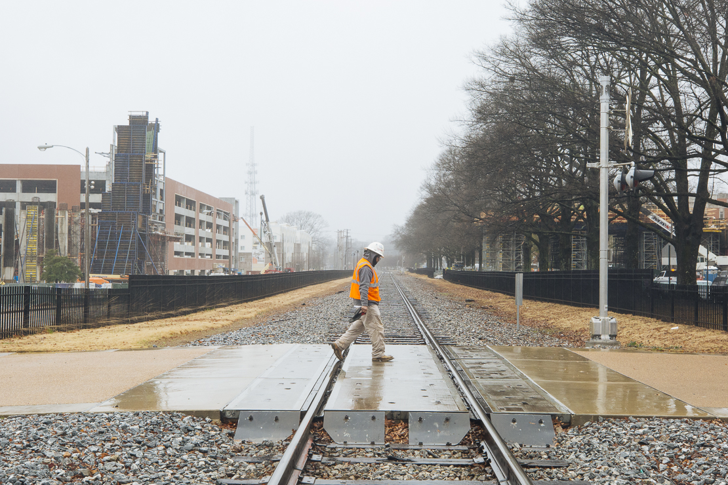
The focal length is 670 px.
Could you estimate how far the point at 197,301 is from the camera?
2881 cm

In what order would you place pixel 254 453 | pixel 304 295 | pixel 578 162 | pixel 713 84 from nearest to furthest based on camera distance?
pixel 254 453
pixel 713 84
pixel 578 162
pixel 304 295

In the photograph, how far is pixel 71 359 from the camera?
487 inches

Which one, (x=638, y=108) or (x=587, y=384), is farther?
(x=638, y=108)

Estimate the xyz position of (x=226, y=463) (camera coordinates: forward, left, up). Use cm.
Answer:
(606, 124, -200)

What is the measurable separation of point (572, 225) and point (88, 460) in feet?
151

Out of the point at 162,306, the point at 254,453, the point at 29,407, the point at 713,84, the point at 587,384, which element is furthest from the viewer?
the point at 162,306

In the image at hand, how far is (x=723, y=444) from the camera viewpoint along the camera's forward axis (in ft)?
20.7

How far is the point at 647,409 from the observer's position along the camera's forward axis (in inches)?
307

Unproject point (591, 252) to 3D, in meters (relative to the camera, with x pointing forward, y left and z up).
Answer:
(45.58, -15.68, -0.66)

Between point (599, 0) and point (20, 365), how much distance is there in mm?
18875

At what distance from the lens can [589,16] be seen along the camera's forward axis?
2049cm

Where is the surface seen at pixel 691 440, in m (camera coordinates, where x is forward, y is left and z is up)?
(6.50, -3.23, -1.95)

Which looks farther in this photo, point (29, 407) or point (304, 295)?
point (304, 295)

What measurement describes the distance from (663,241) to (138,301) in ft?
163

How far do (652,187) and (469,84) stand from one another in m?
11.0

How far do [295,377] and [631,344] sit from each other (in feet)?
32.6

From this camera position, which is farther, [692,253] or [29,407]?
[692,253]

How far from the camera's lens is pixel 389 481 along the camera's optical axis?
17.9 ft

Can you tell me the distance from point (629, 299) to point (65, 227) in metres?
72.2

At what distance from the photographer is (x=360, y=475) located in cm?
578

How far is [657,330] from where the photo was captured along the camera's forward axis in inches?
736

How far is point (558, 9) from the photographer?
68.1 ft
